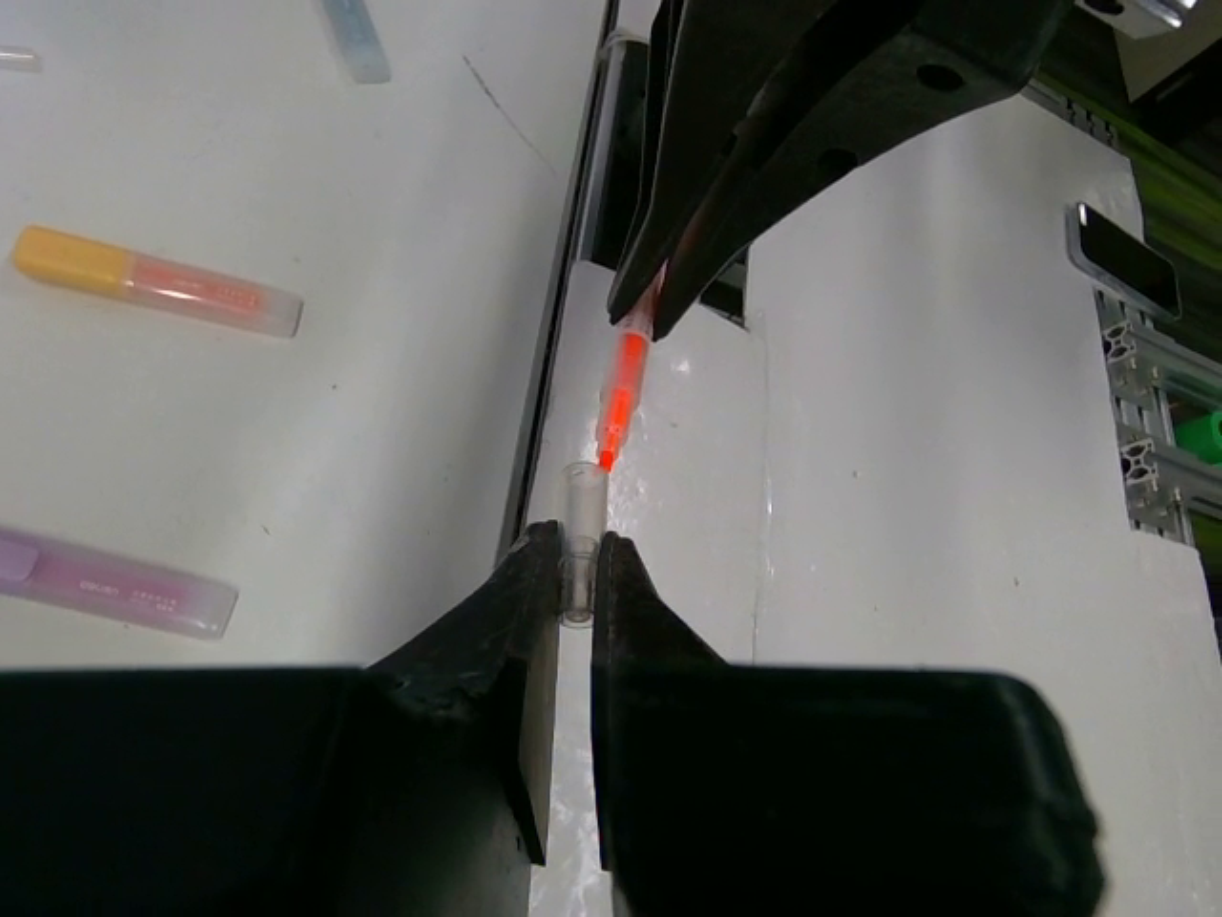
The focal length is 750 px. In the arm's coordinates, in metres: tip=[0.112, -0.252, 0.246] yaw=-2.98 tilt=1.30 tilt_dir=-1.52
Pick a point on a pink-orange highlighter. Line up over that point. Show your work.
Pink-orange highlighter: at (48, 256)
Where the gripper would land: (404, 678)
Gap right in the picture ~ -0.180 m
Gap up in the picture ~ 0.168 m
Picture right, in the arm's axes = (cos(yaw), sin(yaw)) = (cos(-2.98), sin(-2.98)) = (-0.987, -0.161)
Picture up, in the arm's axes = (-sin(yaw), cos(yaw)) = (0.161, -0.987)
Move = gap right * picture right + gap up * picture up = -0.180 * (-0.987, -0.161) + 0.168 * (0.161, -0.987) = (0.205, -0.137) m
Goal = tip + move = (0.112, -0.252) + (0.205, -0.137) = (0.317, -0.389) m
Length of the move = sqrt(0.205**2 + (-0.137)**2) = 0.247 m
Already lined up (within 0.02 m)? 0.247 >= 0.02, so no
